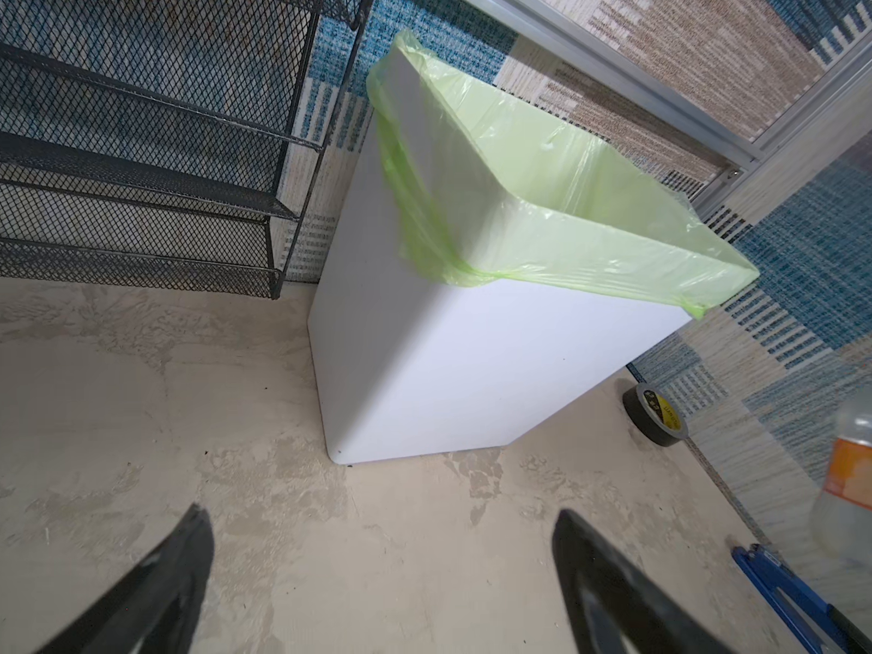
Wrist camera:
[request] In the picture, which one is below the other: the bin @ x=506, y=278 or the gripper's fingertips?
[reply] the gripper's fingertips
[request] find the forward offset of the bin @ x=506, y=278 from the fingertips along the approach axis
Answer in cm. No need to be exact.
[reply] approx. 13 centimeters
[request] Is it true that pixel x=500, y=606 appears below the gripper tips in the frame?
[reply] yes
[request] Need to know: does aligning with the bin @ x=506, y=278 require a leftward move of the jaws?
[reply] no
